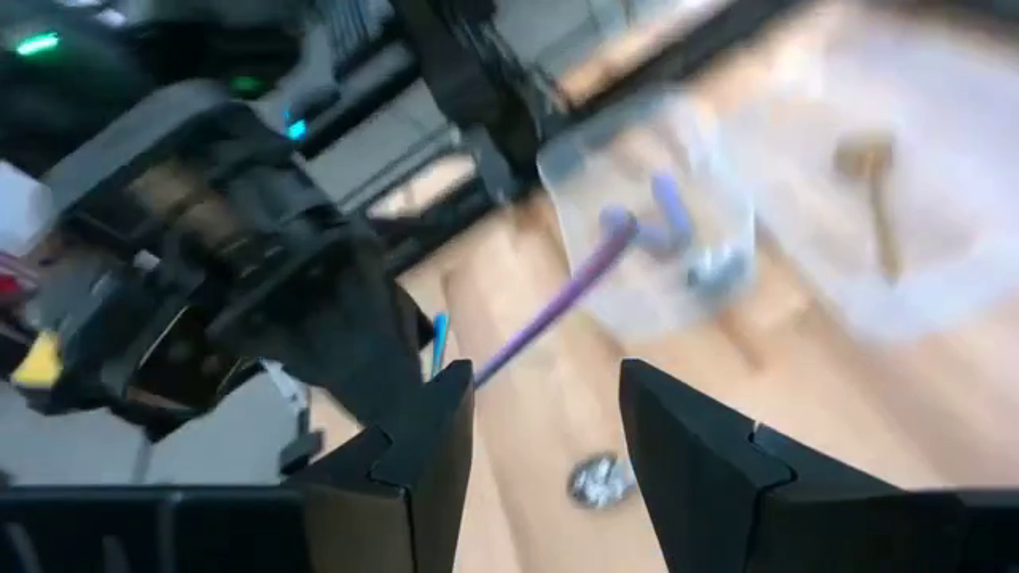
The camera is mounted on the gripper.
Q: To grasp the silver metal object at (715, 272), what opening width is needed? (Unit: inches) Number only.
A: 1.7
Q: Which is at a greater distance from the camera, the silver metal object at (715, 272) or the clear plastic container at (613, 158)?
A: clear plastic container
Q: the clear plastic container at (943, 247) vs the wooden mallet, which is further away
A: wooden mallet
